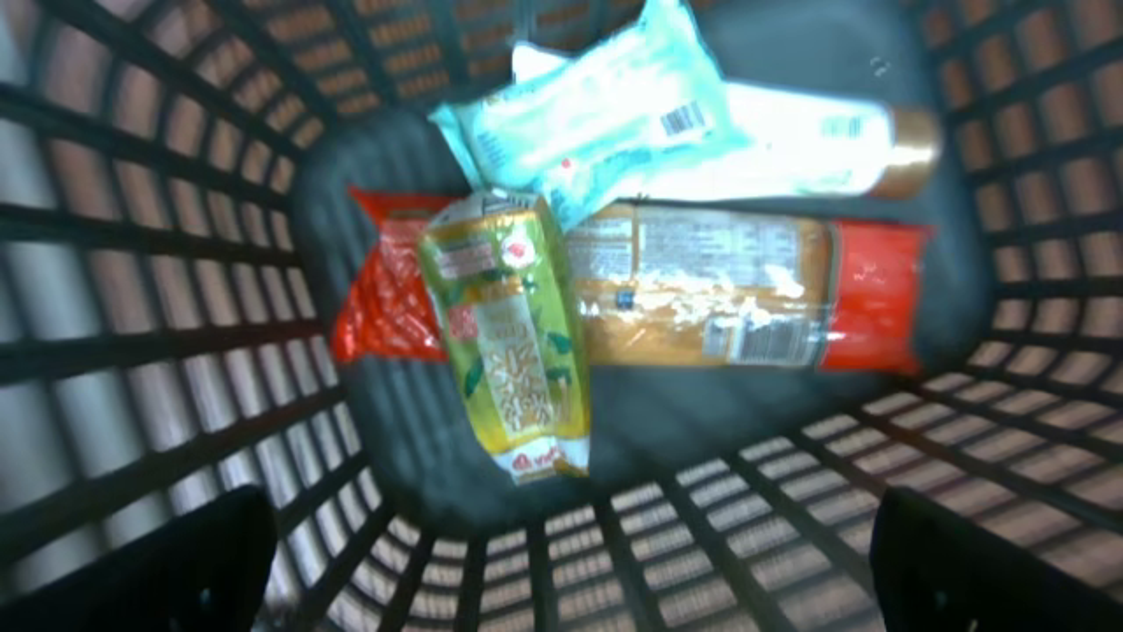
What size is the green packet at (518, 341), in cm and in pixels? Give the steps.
Real size ≈ 13.7 cm
Edges: (473, 196), (560, 471)
Apparent size = √((560 − 473)² + (471 − 196)²) = 288 px
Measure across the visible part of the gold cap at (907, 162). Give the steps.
Real size ≈ 4.3 cm
Edges: (899, 197), (921, 111)
Apparent size = √((921 − 899)² + (197 − 111)²) = 89 px
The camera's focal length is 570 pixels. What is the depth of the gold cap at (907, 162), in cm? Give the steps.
Distance from the camera = focal length × real size / apparent size = 570 × 4.3 / 89 = 27.5 cm
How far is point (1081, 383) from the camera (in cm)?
25.0
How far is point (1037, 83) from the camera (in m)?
0.264
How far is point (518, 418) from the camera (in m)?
0.265
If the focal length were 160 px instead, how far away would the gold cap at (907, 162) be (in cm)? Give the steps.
Distance from the camera = focal length × real size / apparent size = 160 × 4.3 / 89 = 7.7 cm
